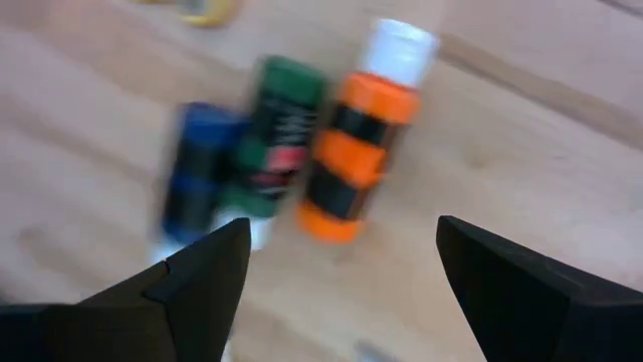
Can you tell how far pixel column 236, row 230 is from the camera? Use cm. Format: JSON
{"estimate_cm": 9.3}

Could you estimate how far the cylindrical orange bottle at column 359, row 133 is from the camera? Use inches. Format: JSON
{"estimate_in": 5.5}

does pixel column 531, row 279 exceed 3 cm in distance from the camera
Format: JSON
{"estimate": true}

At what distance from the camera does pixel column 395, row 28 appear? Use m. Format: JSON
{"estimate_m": 0.130}

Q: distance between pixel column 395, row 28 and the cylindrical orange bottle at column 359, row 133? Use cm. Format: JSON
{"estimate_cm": 4.4}

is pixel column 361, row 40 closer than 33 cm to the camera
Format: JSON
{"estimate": true}

